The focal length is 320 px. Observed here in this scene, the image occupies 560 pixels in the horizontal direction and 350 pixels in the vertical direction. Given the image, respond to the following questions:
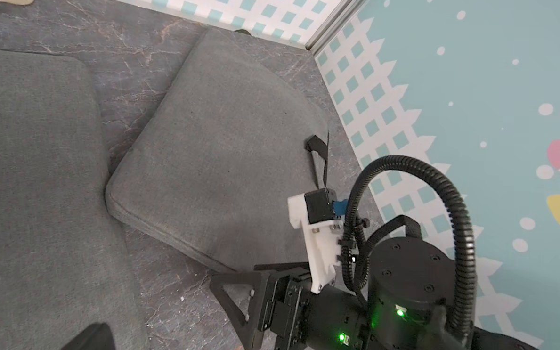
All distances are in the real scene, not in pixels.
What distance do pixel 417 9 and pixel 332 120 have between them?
27.4 cm

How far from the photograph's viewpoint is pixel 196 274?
1.345ft

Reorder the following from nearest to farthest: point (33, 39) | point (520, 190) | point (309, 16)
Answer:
point (33, 39) → point (520, 190) → point (309, 16)

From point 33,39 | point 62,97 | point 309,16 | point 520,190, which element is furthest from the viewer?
point 309,16

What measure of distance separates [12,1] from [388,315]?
0.57 metres

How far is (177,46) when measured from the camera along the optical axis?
559 mm

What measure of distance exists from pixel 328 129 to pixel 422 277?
534mm

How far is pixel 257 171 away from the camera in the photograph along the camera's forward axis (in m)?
0.50

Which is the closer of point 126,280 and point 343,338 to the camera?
point 343,338

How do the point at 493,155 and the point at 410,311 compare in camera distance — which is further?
the point at 493,155

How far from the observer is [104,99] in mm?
432

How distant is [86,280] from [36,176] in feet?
0.38

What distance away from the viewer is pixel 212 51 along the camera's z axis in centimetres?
55.7

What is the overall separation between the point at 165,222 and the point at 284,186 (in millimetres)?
213

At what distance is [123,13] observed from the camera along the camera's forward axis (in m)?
0.52

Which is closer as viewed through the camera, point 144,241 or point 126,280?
point 126,280

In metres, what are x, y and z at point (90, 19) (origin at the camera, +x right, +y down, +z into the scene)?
(-0.299, -0.229, 0.471)

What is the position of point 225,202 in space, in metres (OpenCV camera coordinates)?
(-0.078, 0.035, 0.440)

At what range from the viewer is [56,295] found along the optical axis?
281mm

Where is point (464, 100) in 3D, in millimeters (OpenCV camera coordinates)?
(344, -132, 613)

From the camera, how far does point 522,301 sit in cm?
56.5

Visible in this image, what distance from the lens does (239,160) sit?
0.49 metres

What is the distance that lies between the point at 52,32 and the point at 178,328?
1.369 feet
